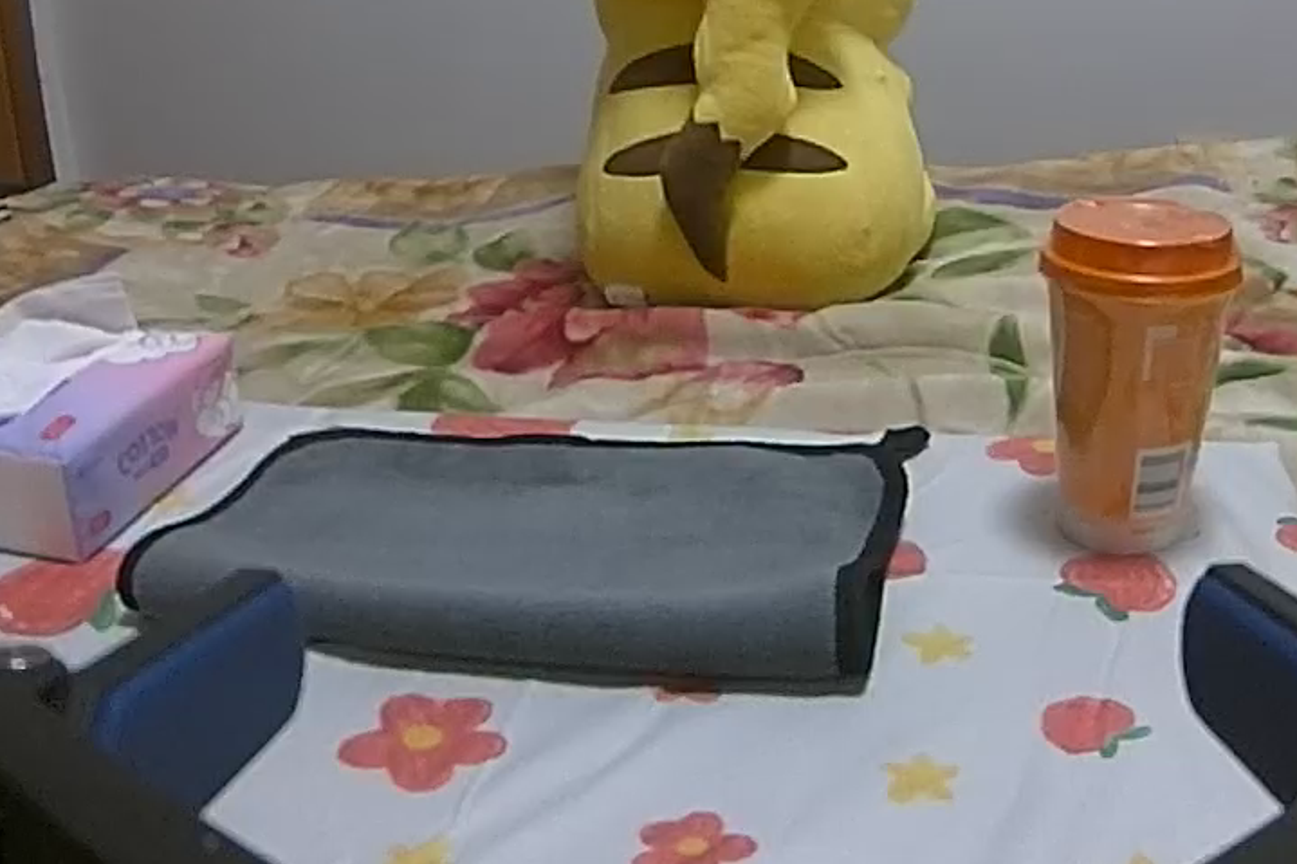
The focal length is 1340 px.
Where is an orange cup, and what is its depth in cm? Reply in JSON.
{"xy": [1139, 275], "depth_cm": 49.1}
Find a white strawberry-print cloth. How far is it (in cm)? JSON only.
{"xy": [1018, 771], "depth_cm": 40.1}
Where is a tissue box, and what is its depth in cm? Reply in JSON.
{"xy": [56, 478], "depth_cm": 52.3}
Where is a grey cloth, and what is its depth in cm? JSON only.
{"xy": [428, 551], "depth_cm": 51.8}
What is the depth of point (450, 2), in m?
1.908
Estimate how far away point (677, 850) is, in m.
0.373
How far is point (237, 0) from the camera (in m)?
1.944
